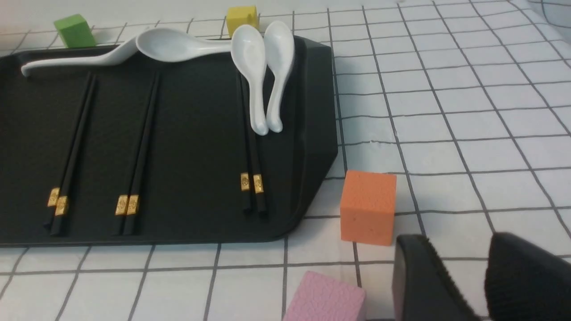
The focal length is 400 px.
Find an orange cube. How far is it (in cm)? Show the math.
Pixel: (368, 207)
Opposite edges: (364, 243), (371, 172)
Size in pixels = √((371 - 364)² + (243 - 172)²) = 71 px
True size ≈ 4.9 cm
Distance = focal length · true size / size in pixels = 400 · 4.9 / 71 = 27.6 cm
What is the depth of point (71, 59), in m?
0.475
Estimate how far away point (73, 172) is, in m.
0.362
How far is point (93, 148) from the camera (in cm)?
38.7
